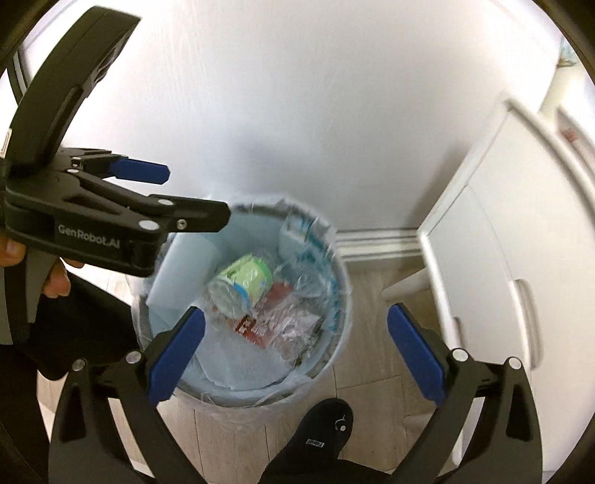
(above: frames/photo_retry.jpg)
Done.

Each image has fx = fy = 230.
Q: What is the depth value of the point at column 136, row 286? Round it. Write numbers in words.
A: Twenty centimetres
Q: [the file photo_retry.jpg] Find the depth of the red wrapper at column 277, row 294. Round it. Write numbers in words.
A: Thirty-one centimetres
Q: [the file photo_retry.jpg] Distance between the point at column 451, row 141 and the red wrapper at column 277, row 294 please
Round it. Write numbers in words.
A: Thirty-seven centimetres
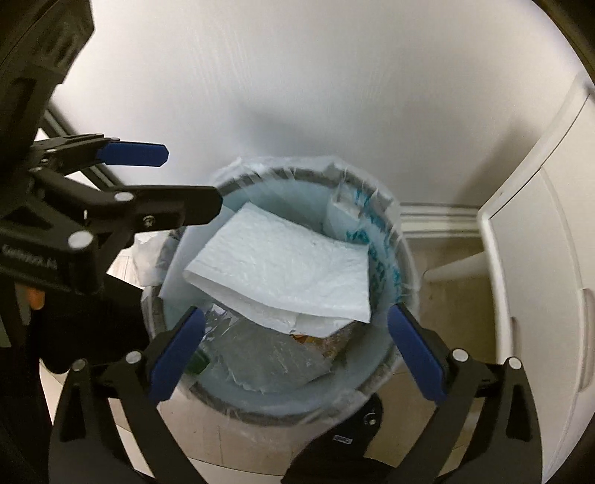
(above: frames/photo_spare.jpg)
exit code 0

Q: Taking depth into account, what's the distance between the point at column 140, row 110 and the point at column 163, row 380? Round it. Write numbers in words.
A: Thirty-six centimetres
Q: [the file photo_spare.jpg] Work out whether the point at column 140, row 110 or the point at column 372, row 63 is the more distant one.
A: The point at column 140, row 110
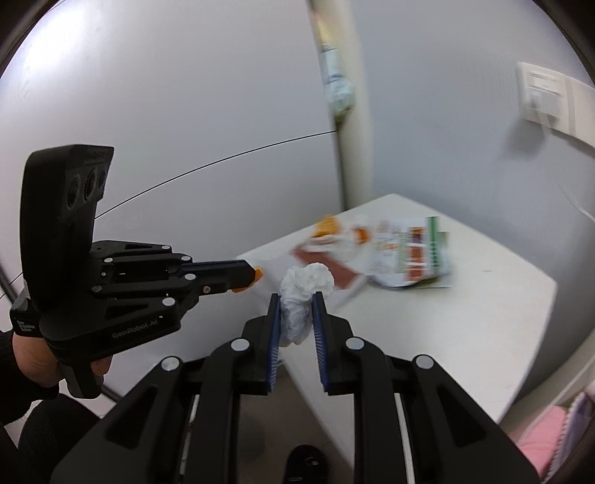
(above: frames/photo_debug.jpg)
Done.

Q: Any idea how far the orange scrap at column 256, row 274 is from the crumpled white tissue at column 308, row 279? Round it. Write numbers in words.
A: Five centimetres
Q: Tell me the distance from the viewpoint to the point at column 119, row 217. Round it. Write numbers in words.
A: Thirty-two centimetres
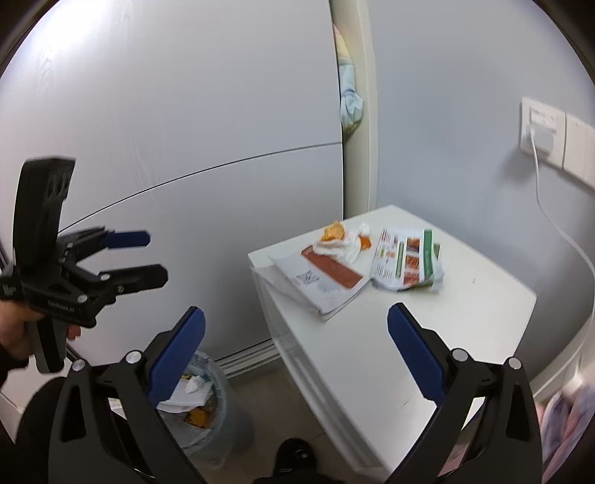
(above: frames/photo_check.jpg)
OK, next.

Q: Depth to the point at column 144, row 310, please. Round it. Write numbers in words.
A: Forty-five centimetres
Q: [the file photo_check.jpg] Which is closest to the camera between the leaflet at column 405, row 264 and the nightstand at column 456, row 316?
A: The nightstand
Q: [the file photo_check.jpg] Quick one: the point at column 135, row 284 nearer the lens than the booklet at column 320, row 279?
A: Yes
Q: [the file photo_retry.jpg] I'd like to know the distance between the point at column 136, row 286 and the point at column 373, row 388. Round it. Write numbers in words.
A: Fifty-one centimetres
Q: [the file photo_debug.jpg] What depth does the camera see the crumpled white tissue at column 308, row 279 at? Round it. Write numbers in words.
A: Thirteen centimetres
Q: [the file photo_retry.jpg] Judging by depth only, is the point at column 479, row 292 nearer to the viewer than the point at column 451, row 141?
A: Yes
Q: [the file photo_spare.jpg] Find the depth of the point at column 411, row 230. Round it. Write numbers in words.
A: Forty-seven centimetres
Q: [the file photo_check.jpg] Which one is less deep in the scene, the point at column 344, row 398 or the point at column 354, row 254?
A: The point at column 344, row 398
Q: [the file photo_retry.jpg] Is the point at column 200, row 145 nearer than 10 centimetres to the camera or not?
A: No
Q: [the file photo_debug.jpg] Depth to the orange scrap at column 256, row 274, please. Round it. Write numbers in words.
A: Sixteen centimetres
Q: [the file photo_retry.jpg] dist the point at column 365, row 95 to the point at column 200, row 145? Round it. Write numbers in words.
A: Twenty-three centimetres
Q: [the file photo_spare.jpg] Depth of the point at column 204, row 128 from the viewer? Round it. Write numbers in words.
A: Twenty-nine centimetres
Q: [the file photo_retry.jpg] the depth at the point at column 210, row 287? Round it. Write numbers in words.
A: Twenty-six centimetres
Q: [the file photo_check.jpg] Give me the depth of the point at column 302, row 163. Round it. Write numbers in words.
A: Forty-seven centimetres
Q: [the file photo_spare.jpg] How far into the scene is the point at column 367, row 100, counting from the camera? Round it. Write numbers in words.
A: Twenty-five centimetres
